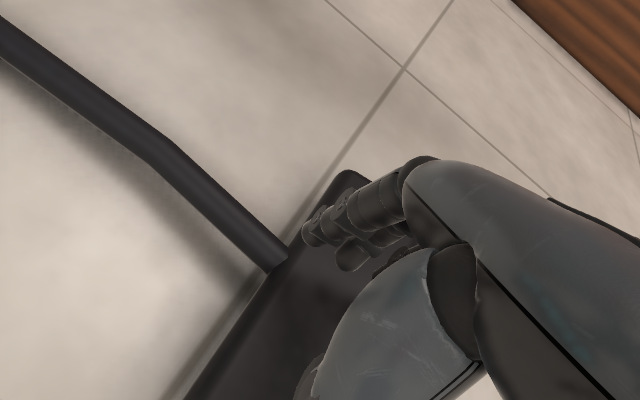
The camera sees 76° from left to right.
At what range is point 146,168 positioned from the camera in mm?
278

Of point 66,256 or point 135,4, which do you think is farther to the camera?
point 135,4

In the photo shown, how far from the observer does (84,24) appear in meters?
0.313

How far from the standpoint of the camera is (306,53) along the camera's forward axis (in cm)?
43.9

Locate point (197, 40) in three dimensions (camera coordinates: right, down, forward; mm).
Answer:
(-110, -143, 365)

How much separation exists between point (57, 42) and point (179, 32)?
0.099 meters

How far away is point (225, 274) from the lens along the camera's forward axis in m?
0.268

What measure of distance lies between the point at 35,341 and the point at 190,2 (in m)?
0.318

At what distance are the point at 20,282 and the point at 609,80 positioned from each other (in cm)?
117.1

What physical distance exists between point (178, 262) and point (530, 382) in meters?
0.230

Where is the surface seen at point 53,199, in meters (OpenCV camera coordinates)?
(-0.156, 0.000, 0.238)

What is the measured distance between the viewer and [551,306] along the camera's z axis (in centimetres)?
6.2

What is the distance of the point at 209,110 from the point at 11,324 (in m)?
0.197

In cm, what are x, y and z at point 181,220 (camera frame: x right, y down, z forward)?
(-9.2, 1.4, 27.1)

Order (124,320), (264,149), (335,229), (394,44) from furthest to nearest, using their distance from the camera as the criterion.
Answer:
(394,44), (264,149), (124,320), (335,229)

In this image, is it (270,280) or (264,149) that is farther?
(264,149)

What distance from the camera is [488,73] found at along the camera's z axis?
2.176 ft

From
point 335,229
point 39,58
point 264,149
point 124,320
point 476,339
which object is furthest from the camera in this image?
point 264,149

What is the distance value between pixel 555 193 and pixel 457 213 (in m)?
0.556

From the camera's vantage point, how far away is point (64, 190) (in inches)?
9.61

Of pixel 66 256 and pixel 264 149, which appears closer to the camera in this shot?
pixel 66 256

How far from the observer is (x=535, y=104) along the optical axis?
0.697 m

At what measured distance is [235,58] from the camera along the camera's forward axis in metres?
0.378
